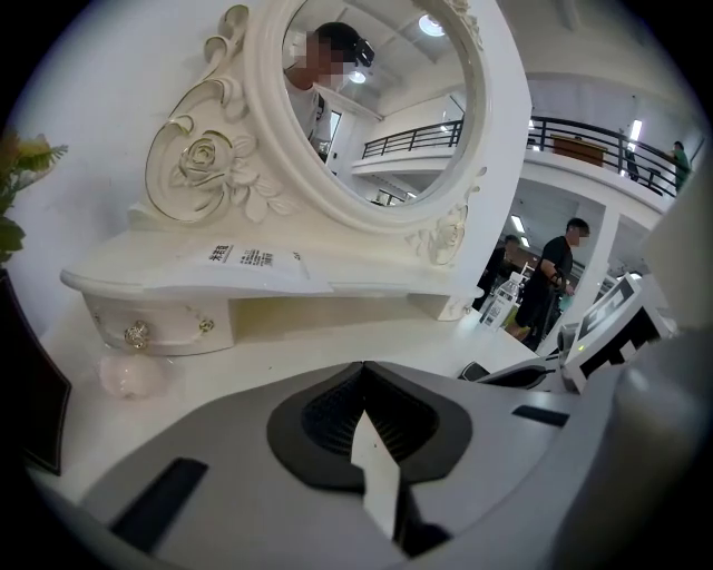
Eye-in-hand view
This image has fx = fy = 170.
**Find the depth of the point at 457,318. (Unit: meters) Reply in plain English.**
Looking through the camera, the point at 457,318 is about 0.398 meters away.

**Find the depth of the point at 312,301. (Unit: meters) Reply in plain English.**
Looking through the camera, the point at 312,301 is about 0.290 meters away.

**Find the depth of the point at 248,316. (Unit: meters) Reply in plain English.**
Looking through the camera, the point at 248,316 is about 0.204 meters away.

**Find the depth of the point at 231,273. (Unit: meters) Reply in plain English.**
Looking through the camera, the point at 231,273 is about 0.112 meters away.

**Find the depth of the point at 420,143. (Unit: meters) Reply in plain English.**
Looking through the camera, the point at 420,143 is about 3.472 meters away.

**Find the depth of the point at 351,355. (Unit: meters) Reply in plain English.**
Looking through the camera, the point at 351,355 is about 0.207 meters away.

